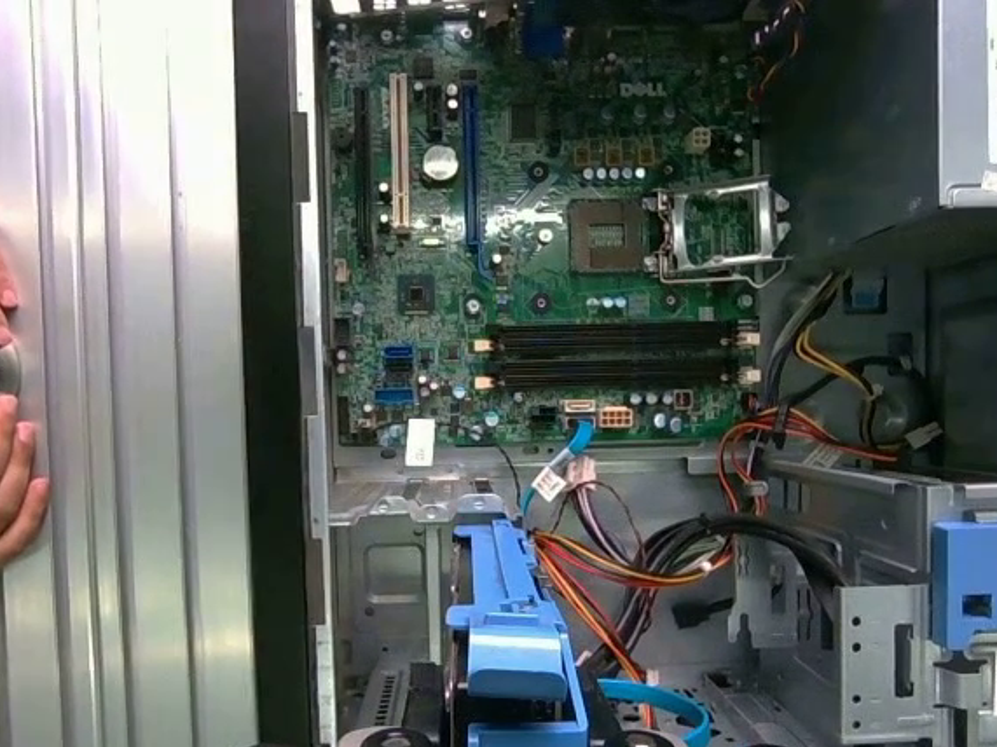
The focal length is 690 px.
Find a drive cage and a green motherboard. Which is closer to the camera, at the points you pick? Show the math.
Drive cage: pixel (851, 594), depth ≈ 25.8 cm
Green motherboard: pixel (554, 227), depth ≈ 39.7 cm
Comparison: 25.8 < 39.7
Answer: drive cage
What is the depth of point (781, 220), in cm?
37.8
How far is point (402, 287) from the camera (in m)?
0.395
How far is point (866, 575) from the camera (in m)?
0.297
